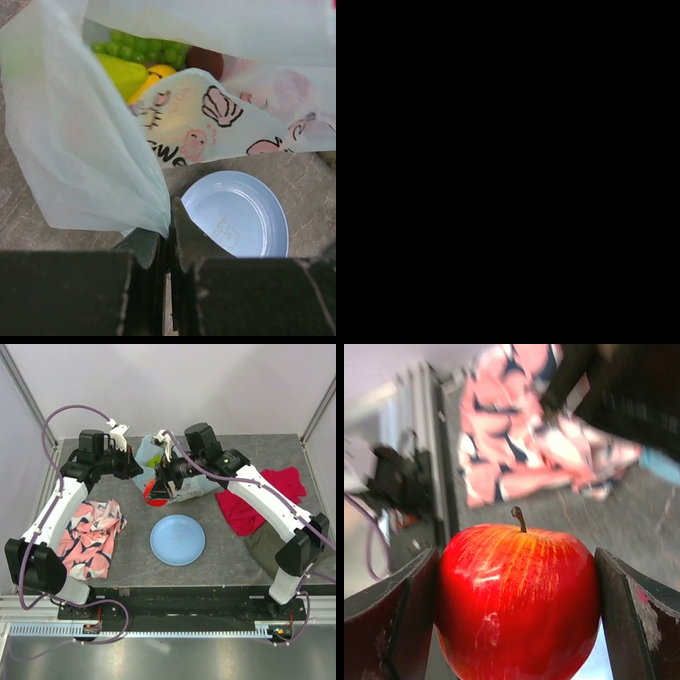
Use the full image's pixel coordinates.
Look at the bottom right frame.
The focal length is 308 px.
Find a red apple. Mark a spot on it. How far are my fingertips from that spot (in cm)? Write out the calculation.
Where the fingertips would meet: at (519, 557), depth ≈ 14.9 cm
Red apple: at (519, 612), depth ≈ 10.3 cm
Ahead = object depth − fingertip depth = 10.3 − 14.9 = -4.6 cm
Right of the fingertips ≈ 0.0 cm
Down from the fingertips ≈ 1.2 cm
Distance = √(ahead² + right² + down²) = √((-4.6)² + 0.0² + 1.2²) = 4.8 cm
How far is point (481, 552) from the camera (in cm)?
11.6
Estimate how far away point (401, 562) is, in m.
0.528
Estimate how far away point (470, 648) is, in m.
0.107
